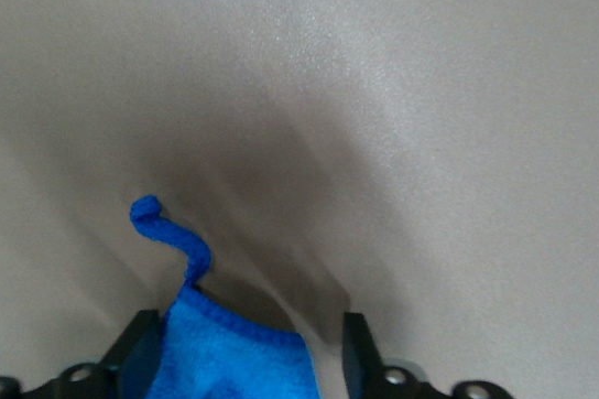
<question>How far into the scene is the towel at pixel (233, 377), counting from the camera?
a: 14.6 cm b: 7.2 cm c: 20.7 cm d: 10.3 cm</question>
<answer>a</answer>
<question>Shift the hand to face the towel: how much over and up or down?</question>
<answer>0.6 cm to the left, 0.7 cm down</answer>
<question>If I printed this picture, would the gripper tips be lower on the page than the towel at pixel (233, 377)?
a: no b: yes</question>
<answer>a</answer>
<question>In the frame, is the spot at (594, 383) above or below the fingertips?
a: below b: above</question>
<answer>a</answer>
